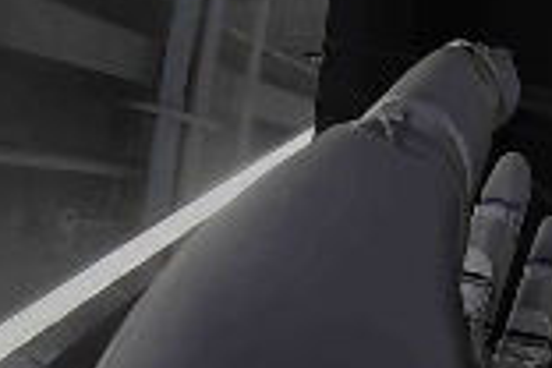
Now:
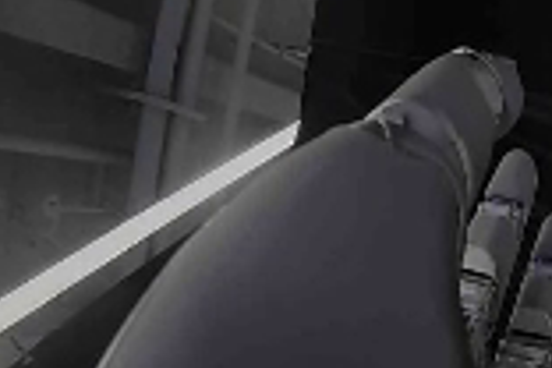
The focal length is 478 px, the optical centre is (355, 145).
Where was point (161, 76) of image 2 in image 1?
[173, 86]
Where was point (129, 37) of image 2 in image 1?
[141, 49]
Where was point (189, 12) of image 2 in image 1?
[200, 22]
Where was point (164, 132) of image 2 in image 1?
[178, 143]
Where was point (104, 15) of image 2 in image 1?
[115, 28]
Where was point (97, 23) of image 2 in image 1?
[108, 36]
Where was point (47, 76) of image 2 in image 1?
[60, 90]
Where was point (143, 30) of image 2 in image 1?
[154, 41]
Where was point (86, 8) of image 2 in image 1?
[97, 22]
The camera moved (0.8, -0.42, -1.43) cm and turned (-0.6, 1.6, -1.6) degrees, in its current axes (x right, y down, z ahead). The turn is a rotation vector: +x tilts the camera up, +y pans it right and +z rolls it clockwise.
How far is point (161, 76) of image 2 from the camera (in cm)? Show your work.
In image 1: (173, 86)
Lens distortion: too large to triangulate
Estimated depth ≈ 233.2 cm
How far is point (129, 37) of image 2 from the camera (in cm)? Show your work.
In image 1: (141, 49)
Lens distortion: too large to triangulate
Estimated depth ≈ 213.2 cm
